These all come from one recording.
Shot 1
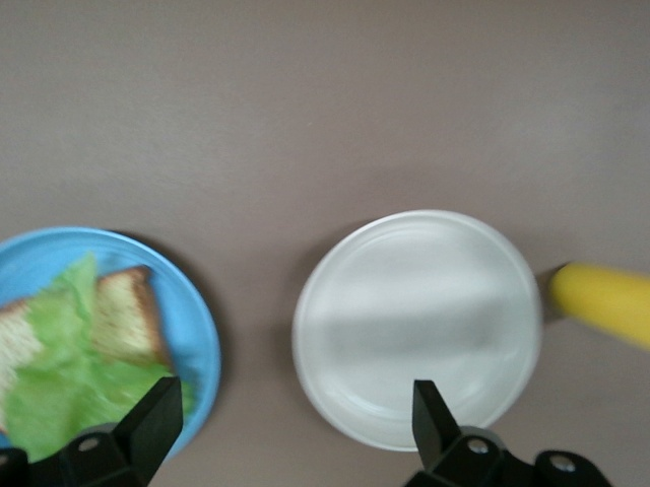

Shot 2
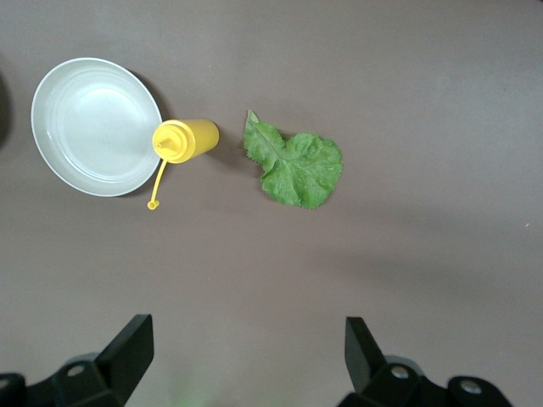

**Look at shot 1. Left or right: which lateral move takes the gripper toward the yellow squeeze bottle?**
right

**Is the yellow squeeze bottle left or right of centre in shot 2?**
left

